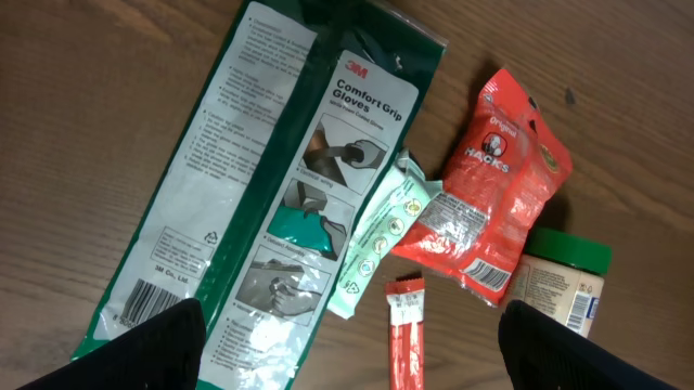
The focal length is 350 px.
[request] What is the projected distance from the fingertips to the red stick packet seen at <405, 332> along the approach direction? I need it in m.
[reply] Approximately 0.140 m.
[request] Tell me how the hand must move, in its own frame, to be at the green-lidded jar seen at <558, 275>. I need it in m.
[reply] Right by 0.159 m, down by 0.099 m and forward by 0.141 m.
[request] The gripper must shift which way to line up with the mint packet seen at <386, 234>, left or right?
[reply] Right.
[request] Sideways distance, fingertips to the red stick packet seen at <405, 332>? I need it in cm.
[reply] Right by 4.6 cm.
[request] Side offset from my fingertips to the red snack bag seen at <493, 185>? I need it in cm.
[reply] Right by 10.8 cm.
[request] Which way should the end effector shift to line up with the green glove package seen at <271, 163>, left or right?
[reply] Left.
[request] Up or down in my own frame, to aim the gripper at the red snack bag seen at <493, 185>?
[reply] Down.
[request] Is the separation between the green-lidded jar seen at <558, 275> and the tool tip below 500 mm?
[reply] Yes.
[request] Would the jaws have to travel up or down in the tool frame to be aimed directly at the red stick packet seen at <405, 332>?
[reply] Down.
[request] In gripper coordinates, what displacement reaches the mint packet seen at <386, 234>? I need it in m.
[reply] Right by 0.027 m, down by 0.066 m and forward by 0.147 m.
